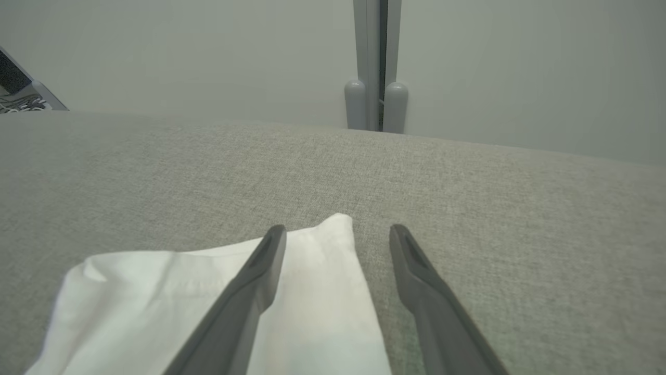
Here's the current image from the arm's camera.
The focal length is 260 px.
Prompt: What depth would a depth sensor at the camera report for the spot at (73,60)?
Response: 62.4 centimeters

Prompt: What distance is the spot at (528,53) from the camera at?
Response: 33.8 centimeters

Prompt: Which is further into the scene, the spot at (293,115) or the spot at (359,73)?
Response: the spot at (293,115)

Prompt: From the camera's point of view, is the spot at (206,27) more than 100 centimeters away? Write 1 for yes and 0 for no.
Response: 0

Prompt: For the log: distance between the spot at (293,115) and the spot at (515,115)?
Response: 41.4 centimeters

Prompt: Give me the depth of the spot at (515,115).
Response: 41.0 centimeters

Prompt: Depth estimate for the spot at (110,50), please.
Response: 56.5 centimeters

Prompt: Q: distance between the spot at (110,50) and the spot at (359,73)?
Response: 58.3 centimeters

